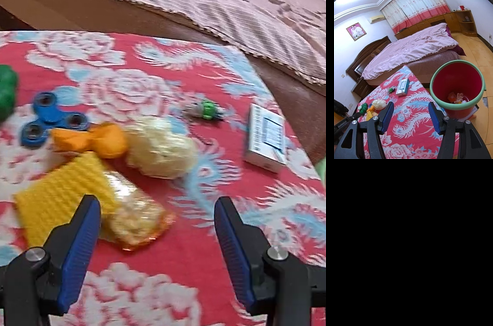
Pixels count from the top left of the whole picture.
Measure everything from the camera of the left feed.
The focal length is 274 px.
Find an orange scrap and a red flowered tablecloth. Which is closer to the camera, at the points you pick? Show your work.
Orange scrap: pixel (93, 140), depth ≈ 22.6 cm
Red flowered tablecloth: pixel (164, 318), depth ≈ 17.6 cm
Depths: 17.6 < 22.6
Answer: red flowered tablecloth
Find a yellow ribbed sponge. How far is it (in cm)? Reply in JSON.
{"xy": [62, 202], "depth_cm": 19.0}
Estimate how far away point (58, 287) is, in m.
0.067
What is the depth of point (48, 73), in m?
0.317
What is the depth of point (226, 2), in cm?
77.0
